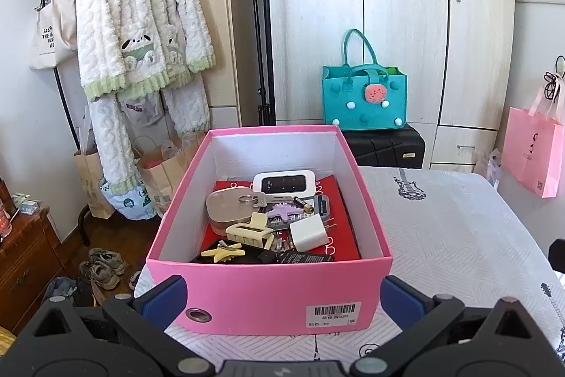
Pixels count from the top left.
### The pink box seen at (268,300) stays where it is. Does the black suitcase seen at (386,148) need to move up or down in the image to get there?
Down

### Which way, left or right, should the black suitcase seen at (386,148) be dragged across the image to reach the pink box seen at (268,300)?
Left

### Is the gripper opening of 30 centimeters too narrow to fit around the pink box seen at (268,300)?
No

### What depth direction, closer to the camera or farther from it, takes the pink box seen at (268,300) to the black suitcase seen at (386,148)?
Farther

